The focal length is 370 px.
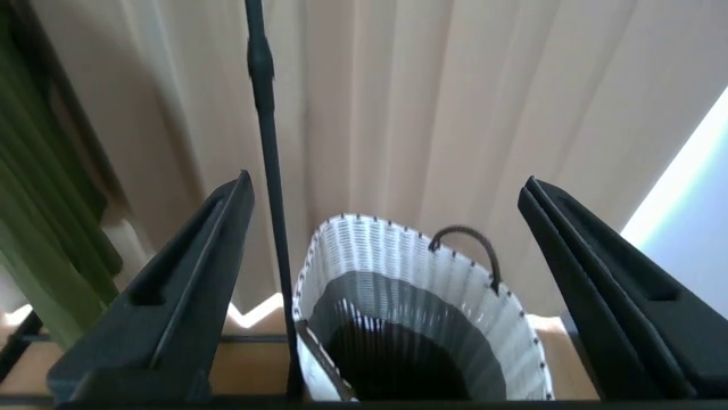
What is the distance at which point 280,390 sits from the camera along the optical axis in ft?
2.86

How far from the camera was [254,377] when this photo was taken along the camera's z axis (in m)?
0.89

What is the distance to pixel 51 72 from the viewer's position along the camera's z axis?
582 mm

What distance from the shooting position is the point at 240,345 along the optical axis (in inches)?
37.25

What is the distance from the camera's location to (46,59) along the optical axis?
57.5 cm

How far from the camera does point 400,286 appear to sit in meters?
0.81

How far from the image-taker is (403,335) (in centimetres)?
85.5

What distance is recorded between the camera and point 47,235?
0.50m
